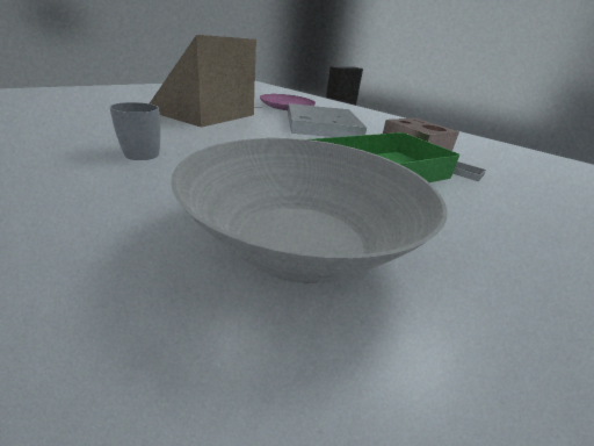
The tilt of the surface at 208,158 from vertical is 31°.
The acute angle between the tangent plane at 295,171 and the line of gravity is 39°.
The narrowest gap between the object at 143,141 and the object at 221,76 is 0.131 m.
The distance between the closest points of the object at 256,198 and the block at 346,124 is 0.249 m.
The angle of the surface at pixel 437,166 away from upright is 0°.
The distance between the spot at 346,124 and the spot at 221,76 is 0.235 m.
